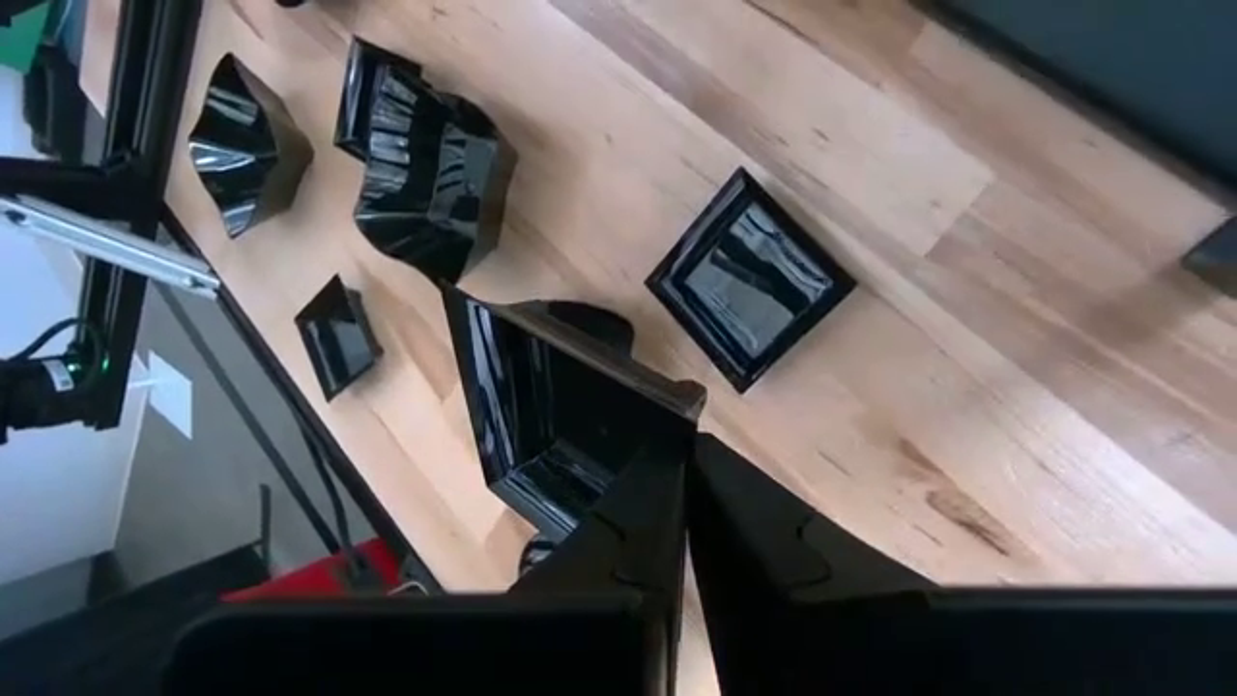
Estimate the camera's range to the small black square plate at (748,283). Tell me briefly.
The small black square plate at (748,283) sits 24.3 centimetres from the camera.
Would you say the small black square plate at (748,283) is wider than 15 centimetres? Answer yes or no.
No.
